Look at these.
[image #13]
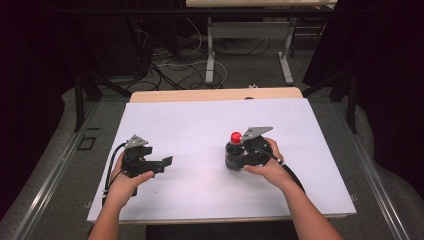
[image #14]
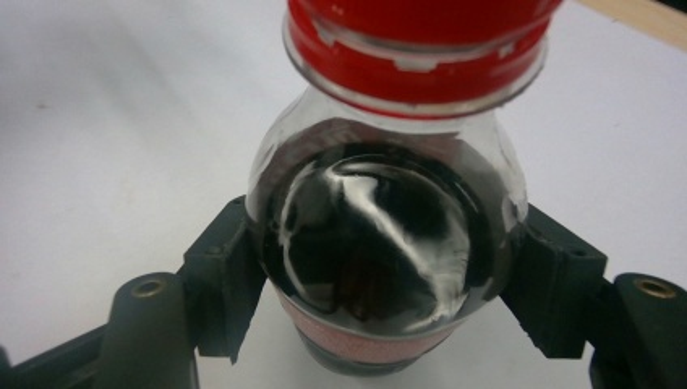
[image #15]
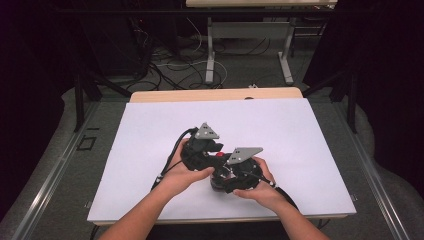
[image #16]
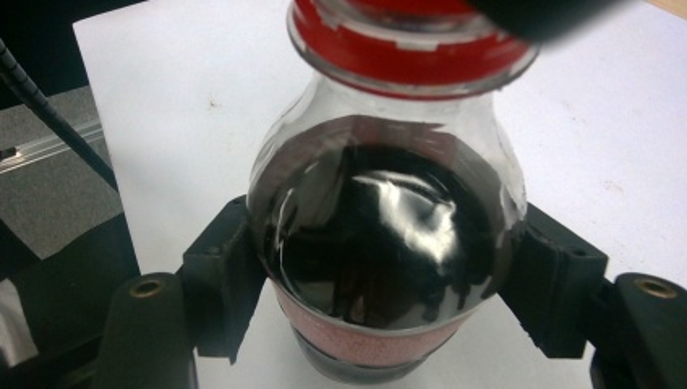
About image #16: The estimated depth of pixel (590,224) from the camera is 208 mm.
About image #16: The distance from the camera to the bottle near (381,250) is 67 mm.
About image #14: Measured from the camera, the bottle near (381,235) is 66 mm away.
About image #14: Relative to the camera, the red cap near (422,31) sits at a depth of 42 mm.
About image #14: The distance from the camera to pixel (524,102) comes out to 249 mm.
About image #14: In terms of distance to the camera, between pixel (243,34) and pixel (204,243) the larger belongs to pixel (243,34).
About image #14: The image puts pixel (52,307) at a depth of 180 mm.
